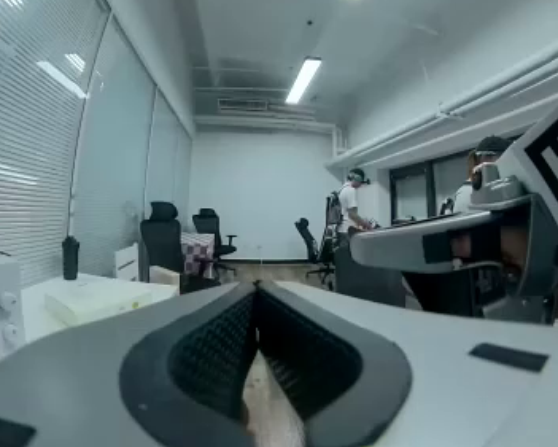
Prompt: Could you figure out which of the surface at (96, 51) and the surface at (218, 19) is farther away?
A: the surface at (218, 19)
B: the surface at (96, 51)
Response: A: the surface at (218, 19)

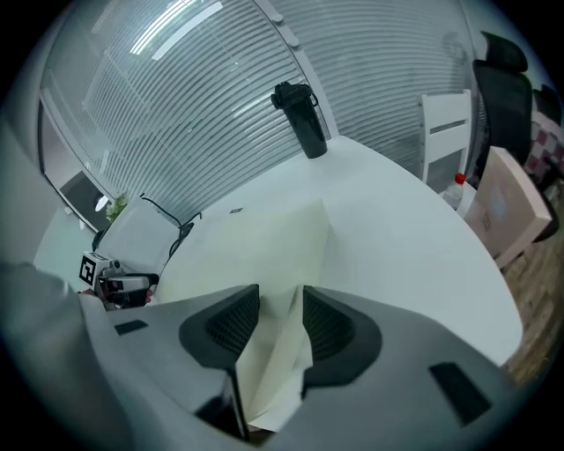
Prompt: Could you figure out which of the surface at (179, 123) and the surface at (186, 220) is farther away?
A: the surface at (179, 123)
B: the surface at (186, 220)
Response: B: the surface at (186, 220)

